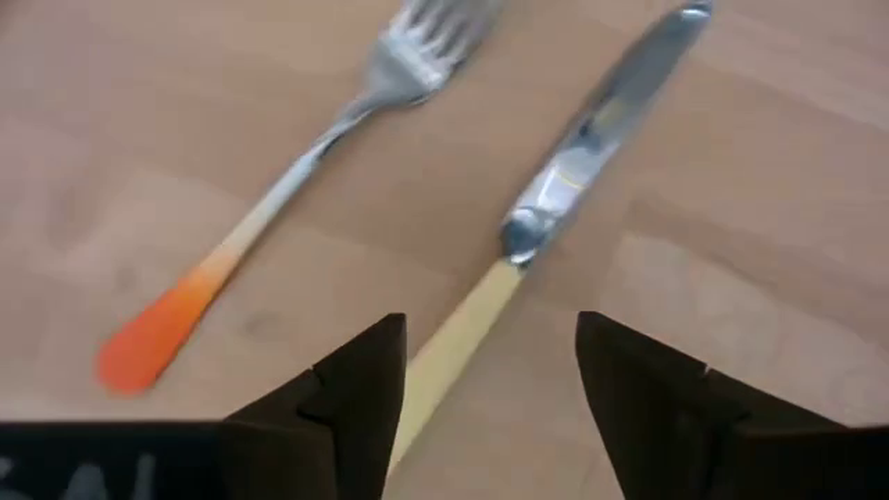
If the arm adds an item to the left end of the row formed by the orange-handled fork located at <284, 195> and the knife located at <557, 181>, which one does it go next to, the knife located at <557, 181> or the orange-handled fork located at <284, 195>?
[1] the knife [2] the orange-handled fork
[2]
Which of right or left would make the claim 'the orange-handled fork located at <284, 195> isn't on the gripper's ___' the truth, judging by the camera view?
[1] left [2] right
[2]
